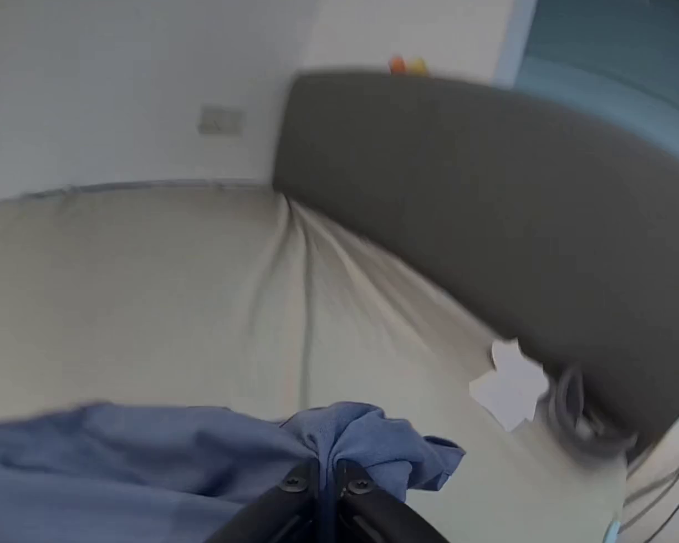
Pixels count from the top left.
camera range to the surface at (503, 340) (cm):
58
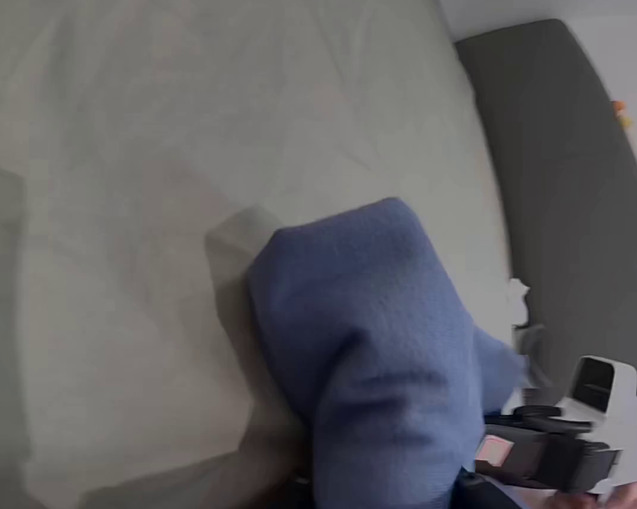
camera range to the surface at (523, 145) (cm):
94
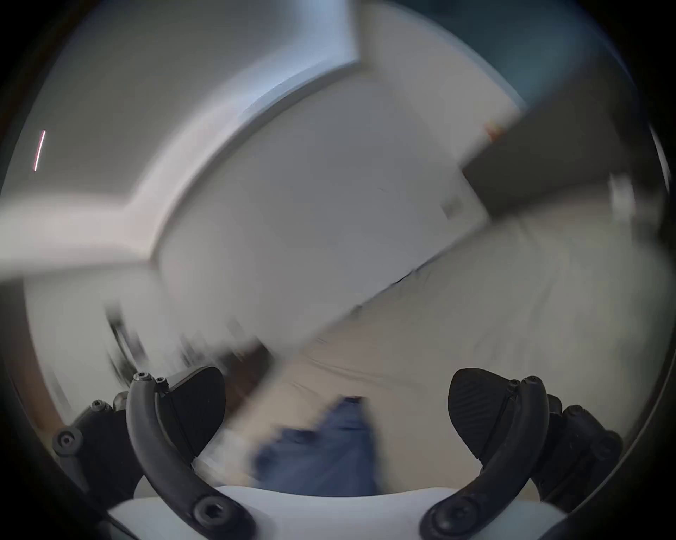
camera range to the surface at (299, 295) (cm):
161
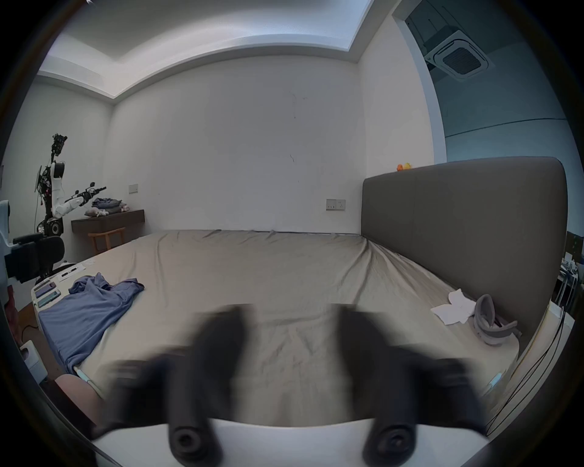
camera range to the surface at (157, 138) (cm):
128
